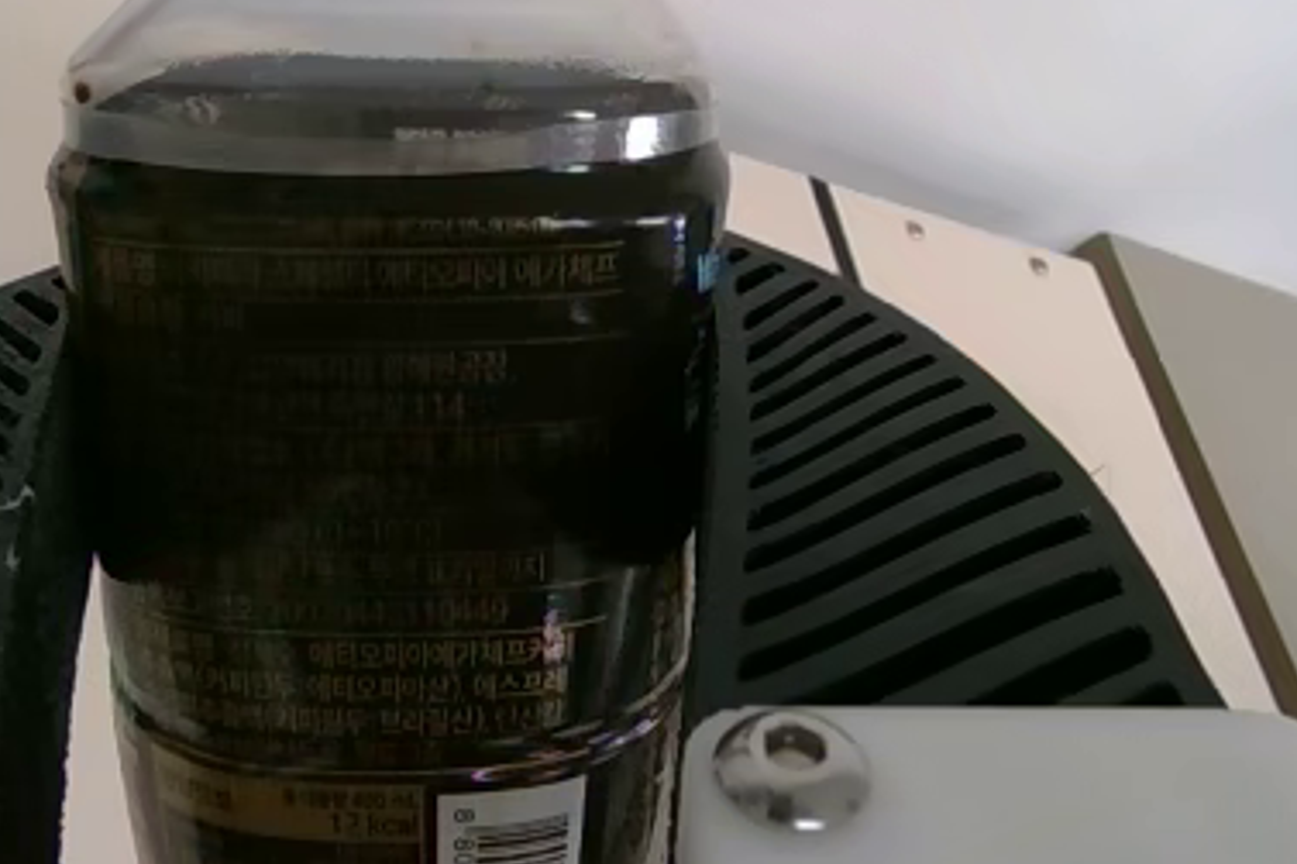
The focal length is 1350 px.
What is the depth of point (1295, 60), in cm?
87.4
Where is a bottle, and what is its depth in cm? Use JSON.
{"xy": [397, 180], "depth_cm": 9.7}
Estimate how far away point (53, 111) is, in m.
0.576
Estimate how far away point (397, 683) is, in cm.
10.7
